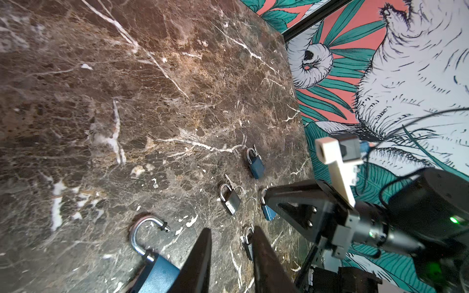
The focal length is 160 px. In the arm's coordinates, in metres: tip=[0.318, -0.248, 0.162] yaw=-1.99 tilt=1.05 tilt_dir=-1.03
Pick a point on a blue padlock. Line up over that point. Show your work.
Blue padlock: pixel (256, 165)
Spot straight below the gripper: (138, 218)
Gap right in the image ≈ 0.218 m
Gap up in the image ≈ 0.085 m
Image right, in the arm's axes = (cos(yaw), sin(yaw)) = (cos(-1.99), sin(-1.99)) = (-0.407, -0.913)
Image up, in the arm's axes = (-sin(yaw), cos(yaw)) = (0.913, -0.407)
Move = gap right * image right + gap up * image up = 0.218 * (-0.407, -0.913) + 0.085 * (0.913, -0.407) = (-0.011, -0.234) m
New position = tip + move = (0.318, -0.248) + (-0.011, -0.234) = (0.307, -0.482) m
Length of the move = sqrt((-0.011)^2 + (-0.234)^2) = 0.234 m
Already lined up (within 0.02 m)? 0.234 >= 0.02, so no
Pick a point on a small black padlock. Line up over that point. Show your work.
Small black padlock: pixel (248, 235)
Spot straight below the gripper: (138, 218)
Gap right in the image ≈ 0.205 m
Gap up in the image ≈ -0.041 m
Image right, in the arm's axes = (cos(yaw), sin(yaw)) = (cos(-1.99), sin(-1.99)) = (-0.407, -0.913)
Image up, in the arm's axes = (-sin(yaw), cos(yaw)) = (0.913, -0.407)
Move = gap right * image right + gap up * image up = 0.205 * (-0.407, -0.913) + (-0.041) * (0.913, -0.407) = (-0.121, -0.170) m
New position = tip + move = (0.318, -0.248) + (-0.121, -0.170) = (0.197, -0.418) m
Length of the move = sqrt((-0.121)^2 + (-0.170)^2) = 0.209 m
Already lined up (within 0.02 m)? 0.209 >= 0.02, so no
